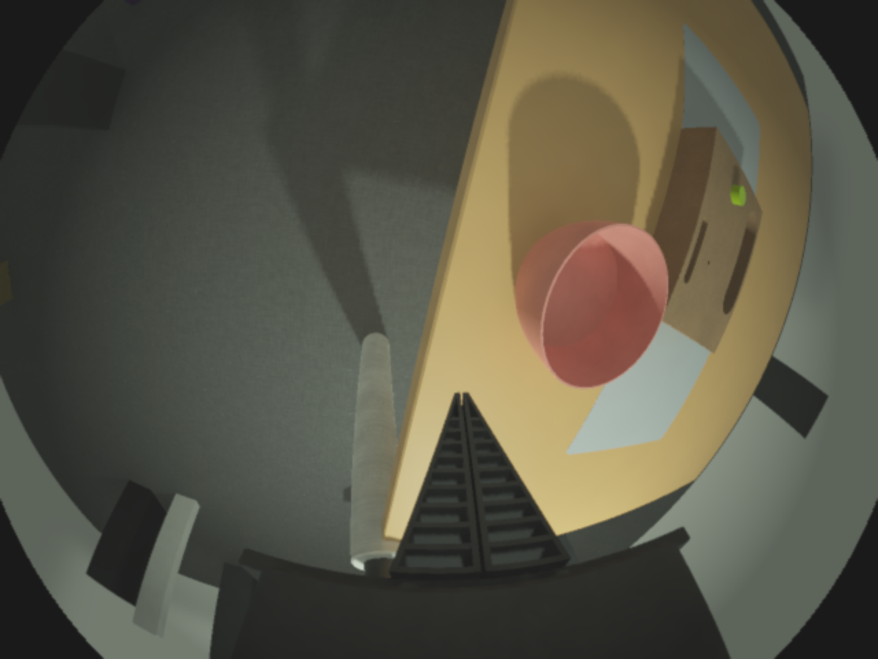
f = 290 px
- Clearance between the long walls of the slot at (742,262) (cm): 4.1
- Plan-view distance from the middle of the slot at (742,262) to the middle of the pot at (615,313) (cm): 23.7
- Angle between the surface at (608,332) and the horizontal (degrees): 77
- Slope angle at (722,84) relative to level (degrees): 0
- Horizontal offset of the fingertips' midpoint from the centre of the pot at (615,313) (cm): 11.4
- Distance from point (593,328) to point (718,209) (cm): 17.3
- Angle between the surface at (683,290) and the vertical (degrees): 89
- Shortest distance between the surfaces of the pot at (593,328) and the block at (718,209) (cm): 1.6
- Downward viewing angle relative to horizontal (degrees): 64
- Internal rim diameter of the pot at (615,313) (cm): 11.2
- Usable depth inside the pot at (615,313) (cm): 5.1
